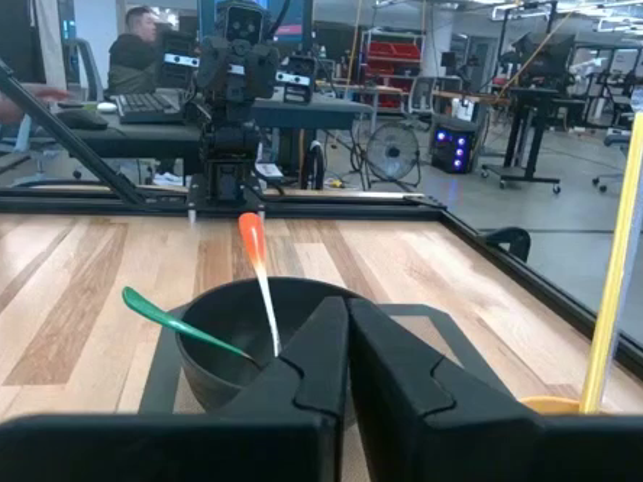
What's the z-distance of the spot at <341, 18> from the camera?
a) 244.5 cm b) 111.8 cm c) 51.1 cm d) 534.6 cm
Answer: d
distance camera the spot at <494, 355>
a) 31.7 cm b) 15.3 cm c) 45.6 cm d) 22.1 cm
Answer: c
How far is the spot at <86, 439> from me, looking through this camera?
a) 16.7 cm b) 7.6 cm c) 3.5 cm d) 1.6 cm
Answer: c
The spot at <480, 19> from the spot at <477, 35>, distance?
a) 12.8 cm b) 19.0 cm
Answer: b
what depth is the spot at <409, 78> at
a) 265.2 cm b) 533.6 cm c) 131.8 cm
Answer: b
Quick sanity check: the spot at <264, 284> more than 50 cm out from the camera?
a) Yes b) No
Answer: b
